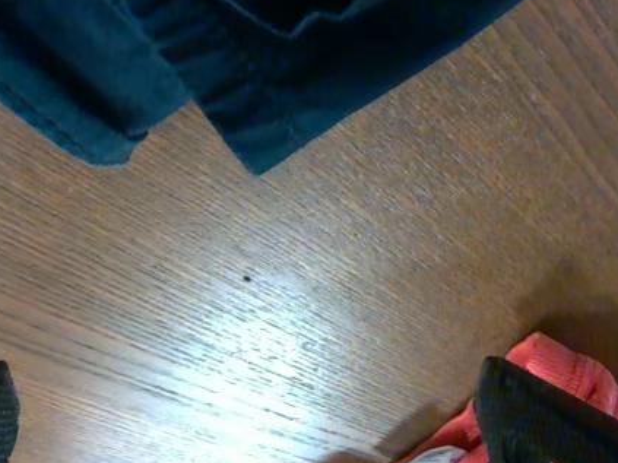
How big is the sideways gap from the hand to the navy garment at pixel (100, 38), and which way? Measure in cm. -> 2.8cm to the left.
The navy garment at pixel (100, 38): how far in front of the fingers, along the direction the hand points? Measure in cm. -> 2.5cm.
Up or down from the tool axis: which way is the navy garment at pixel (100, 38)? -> Up.
